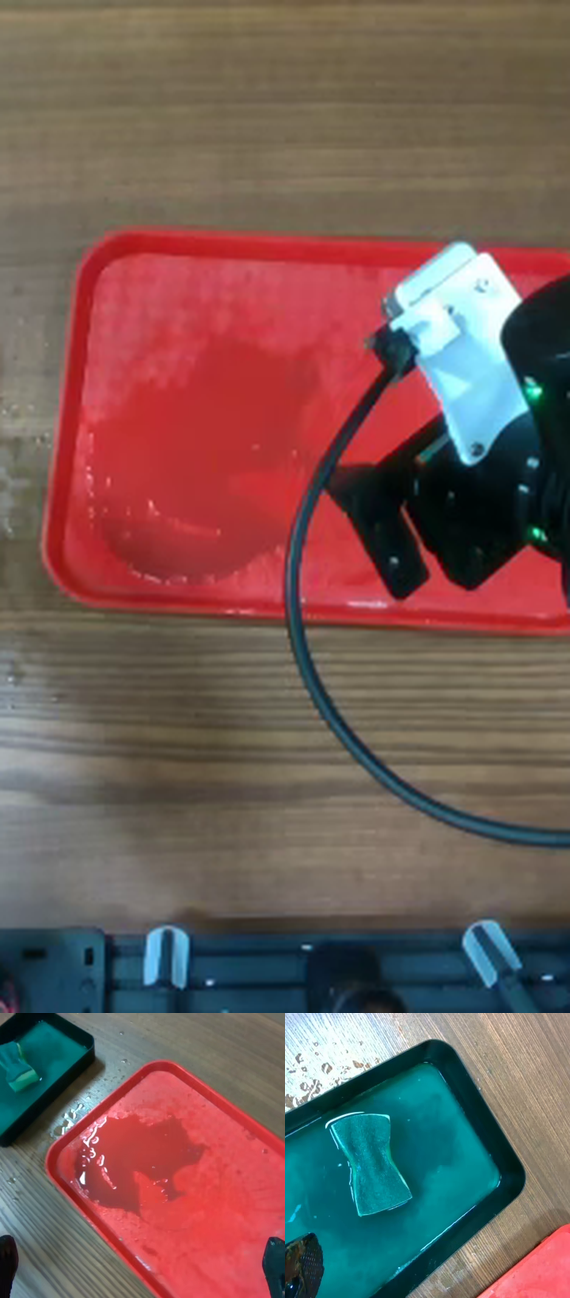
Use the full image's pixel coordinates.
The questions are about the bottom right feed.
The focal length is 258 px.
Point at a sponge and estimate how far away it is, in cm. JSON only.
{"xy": [370, 1164], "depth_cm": 23.5}
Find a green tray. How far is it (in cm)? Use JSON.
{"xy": [450, 1147], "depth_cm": 29.4}
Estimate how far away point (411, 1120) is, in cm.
27.9
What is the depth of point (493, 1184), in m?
0.311
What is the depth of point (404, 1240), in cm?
26.9
